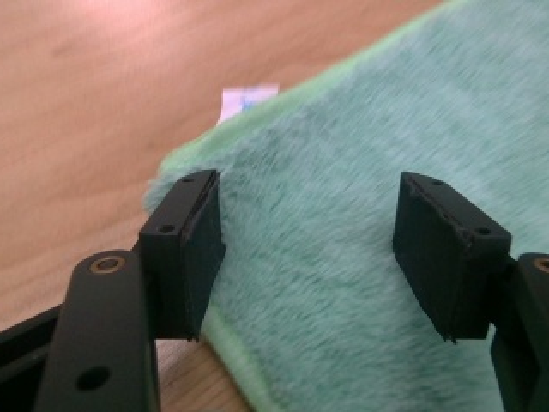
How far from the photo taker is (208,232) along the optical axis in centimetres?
8.6

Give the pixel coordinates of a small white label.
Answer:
[249,102]

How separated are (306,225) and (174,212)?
37mm

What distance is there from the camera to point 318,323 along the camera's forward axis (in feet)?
0.29

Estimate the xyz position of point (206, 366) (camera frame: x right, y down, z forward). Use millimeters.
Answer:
(-17, 40, 92)

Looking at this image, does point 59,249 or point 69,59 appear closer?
point 59,249

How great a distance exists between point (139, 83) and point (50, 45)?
3.9 cm

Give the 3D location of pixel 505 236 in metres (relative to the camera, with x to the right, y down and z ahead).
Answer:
(0.044, 0.006, 0.069)

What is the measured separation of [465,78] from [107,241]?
0.13 m

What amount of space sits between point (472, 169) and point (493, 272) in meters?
0.05

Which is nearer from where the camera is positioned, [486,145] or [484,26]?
[486,145]

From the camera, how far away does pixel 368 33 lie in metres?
0.15

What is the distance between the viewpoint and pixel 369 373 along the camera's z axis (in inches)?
3.37

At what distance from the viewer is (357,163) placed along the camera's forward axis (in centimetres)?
10.8

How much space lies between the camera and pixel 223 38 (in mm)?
143

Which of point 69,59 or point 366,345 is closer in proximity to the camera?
point 366,345

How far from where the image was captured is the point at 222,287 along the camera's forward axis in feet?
0.31

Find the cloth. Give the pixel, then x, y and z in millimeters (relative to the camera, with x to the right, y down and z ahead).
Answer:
(472,129), at (64, -25, 118)

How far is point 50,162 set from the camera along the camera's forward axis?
0.12 m
